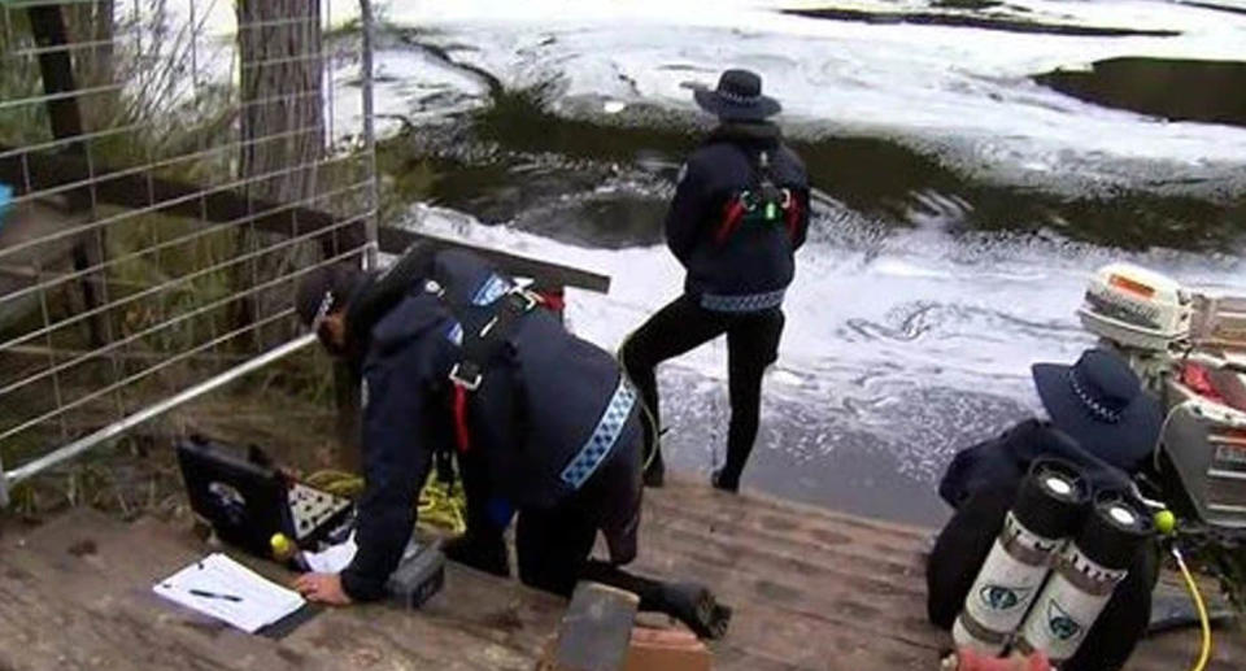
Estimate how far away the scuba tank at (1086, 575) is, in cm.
282.6
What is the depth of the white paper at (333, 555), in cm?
314.1
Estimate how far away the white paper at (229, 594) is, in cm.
290.8
